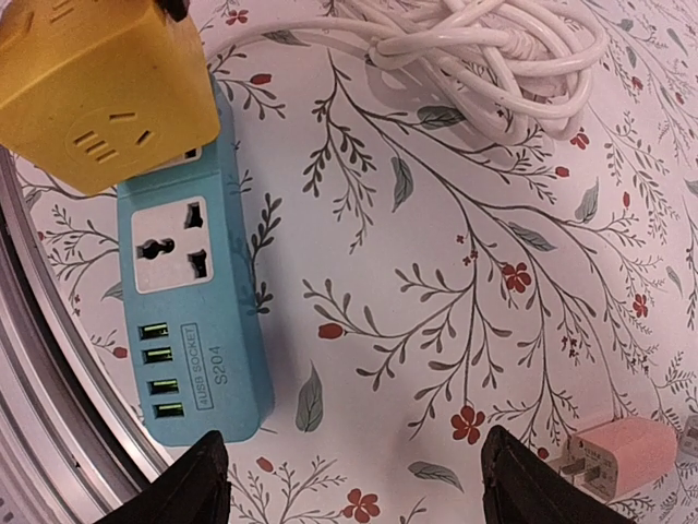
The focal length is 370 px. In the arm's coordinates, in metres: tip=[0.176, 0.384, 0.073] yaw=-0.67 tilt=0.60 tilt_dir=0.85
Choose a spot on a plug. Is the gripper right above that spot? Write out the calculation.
Plug: pixel (107, 95)
Going straight down, the gripper lands at: (349, 404)
Offset right in the picture ~ -0.063 m
Offset up in the picture ~ 0.091 m
Picture right, in the arm's axes = (cos(yaw), sin(yaw)) = (cos(-0.67), sin(-0.67)) = (0.784, -0.621)
Picture up, in the arm's axes = (-sin(yaw), cos(yaw)) = (0.621, 0.784)
Move = offset right * picture right + offset up * picture up = -0.063 * (0.784, -0.621) + 0.091 * (0.621, 0.784) = (0.007, 0.110) m
Goal = tip + move = (0.176, 0.384) + (0.007, 0.110) = (0.183, 0.494) m
Length of the move = sqrt(0.007**2 + 0.110**2) = 0.110 m
Lined up (within 0.02 m)? 0.110 >= 0.02, so no
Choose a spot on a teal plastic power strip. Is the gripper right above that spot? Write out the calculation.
Teal plastic power strip: pixel (194, 335)
Going straight down, the gripper lands at: (349, 404)
Offset right in the picture ~ -0.056 m
Offset up in the picture ~ 0.031 m
Picture right, in the arm's axes = (cos(yaw), sin(yaw)) = (cos(-0.67), sin(-0.67)) = (0.784, -0.621)
Picture up, in the arm's axes = (-sin(yaw), cos(yaw)) = (0.621, 0.784)
Move = offset right * picture right + offset up * picture up = -0.056 * (0.784, -0.621) + 0.031 * (0.621, 0.784) = (-0.025, 0.059) m
Goal = tip + move = (0.176, 0.384) + (-0.025, 0.059) = (0.151, 0.443) m
Length of the move = sqrt((-0.025)**2 + 0.059**2) = 0.064 m
Lined up (within 0.02 m)? 0.064 >= 0.02, so no
